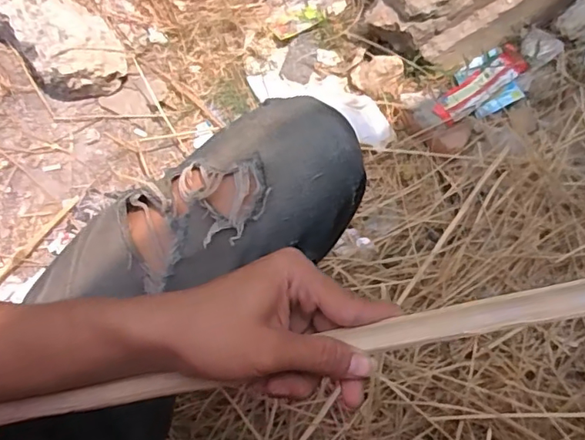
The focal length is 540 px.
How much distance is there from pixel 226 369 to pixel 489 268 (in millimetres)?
622

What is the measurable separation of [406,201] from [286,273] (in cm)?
63.8

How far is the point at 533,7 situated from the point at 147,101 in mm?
715

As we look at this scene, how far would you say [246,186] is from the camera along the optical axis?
1.281 ft

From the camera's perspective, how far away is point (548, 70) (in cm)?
96.9

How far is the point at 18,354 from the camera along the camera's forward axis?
1.161ft

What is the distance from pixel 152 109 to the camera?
103.2cm

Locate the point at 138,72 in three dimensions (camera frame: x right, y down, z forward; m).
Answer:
(-0.301, -0.287, 1.064)

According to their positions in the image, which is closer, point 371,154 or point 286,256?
point 286,256

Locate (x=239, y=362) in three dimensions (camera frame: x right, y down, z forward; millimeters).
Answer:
(-29, 80, 300)

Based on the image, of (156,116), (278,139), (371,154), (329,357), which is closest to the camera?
(329,357)

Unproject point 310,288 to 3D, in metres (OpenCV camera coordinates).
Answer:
(0.011, 0.041, 0.318)

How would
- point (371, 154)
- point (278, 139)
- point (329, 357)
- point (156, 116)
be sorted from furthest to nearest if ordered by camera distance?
point (156, 116) → point (371, 154) → point (278, 139) → point (329, 357)

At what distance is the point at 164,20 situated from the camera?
1.136m

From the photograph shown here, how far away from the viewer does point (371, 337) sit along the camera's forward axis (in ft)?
1.059

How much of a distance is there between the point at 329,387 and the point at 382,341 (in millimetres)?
475

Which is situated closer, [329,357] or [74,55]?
[329,357]

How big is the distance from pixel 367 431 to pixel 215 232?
1.548 feet

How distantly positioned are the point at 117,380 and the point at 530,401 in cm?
57.6

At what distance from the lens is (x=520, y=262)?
2.724ft

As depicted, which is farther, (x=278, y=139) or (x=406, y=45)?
(x=406, y=45)

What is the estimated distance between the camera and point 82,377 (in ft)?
1.172

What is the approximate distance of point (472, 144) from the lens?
942 mm
